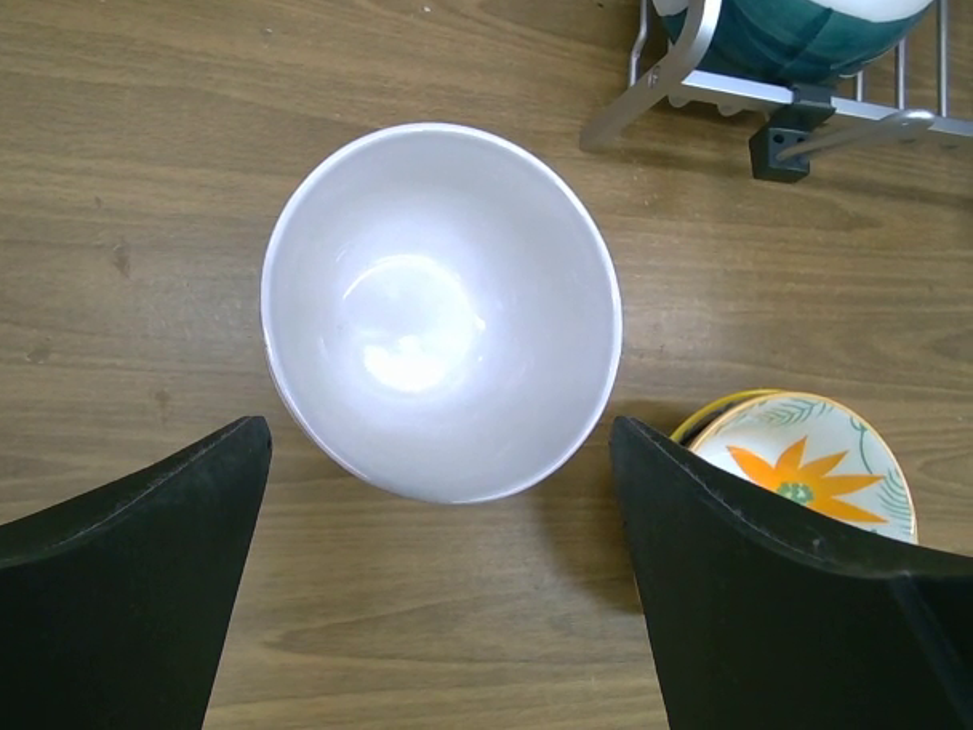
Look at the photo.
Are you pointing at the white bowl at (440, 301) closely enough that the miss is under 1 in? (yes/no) No.
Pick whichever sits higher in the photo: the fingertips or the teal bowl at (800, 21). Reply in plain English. In the photo, the teal bowl at (800, 21) appears higher than the fingertips.
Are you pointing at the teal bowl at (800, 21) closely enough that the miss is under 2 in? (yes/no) No.
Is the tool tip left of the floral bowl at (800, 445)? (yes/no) Yes.
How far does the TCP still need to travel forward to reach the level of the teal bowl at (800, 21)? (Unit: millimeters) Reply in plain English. To be level with the teal bowl at (800, 21), the gripper must still advance 146 mm.
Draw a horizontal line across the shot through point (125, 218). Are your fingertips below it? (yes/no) Yes.
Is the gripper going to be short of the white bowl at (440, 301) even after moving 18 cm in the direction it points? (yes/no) No.
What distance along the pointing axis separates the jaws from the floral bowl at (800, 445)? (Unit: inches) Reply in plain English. Projected onto the approach axis, the distance from the fingertips to the floral bowl at (800, 445) comes to 2.3 in.
